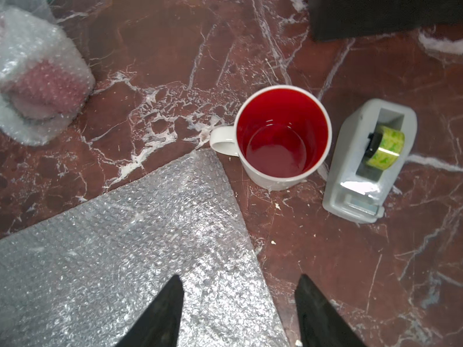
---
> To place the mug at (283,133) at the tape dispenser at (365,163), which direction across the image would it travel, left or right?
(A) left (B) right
(B)
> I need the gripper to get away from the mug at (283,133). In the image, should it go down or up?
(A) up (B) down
(B)
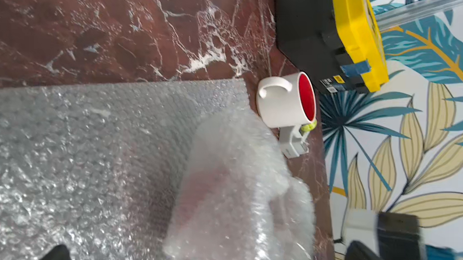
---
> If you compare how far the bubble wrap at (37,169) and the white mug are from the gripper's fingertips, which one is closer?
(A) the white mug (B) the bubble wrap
(B)
